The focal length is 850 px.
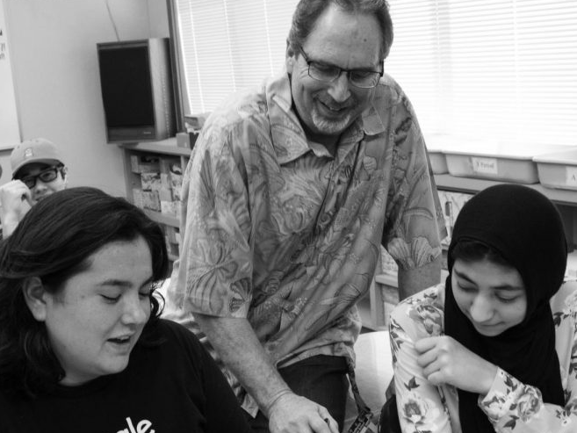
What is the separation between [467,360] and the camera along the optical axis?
151 centimetres

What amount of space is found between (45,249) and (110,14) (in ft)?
17.4

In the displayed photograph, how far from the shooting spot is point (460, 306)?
1.56 metres

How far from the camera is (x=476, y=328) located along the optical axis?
1.57m

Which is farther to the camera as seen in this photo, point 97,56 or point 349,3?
point 97,56

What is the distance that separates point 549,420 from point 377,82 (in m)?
0.75

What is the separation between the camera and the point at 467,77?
3817 mm

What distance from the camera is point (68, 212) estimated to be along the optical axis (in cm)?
131

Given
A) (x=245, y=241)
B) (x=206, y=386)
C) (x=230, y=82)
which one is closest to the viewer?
(x=206, y=386)

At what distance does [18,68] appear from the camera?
19.6ft

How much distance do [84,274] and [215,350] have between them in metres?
0.63

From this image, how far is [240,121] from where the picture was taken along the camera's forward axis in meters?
1.84

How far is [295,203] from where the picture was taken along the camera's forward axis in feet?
6.23

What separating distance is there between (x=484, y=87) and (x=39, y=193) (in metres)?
1.98

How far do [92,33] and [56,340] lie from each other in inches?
207

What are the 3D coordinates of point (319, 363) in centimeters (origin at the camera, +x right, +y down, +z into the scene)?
(7, 34, 196)

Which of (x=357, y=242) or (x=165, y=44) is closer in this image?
(x=357, y=242)

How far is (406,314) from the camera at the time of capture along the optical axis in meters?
1.63

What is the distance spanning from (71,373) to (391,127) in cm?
98

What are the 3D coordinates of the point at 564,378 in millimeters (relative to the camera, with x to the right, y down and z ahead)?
(507, 299, 1582)

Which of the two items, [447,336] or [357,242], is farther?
[357,242]

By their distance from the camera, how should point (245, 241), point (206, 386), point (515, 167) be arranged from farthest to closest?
point (515, 167)
point (245, 241)
point (206, 386)

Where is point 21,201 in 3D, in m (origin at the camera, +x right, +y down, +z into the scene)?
(-1.10, -0.06, 3.48)
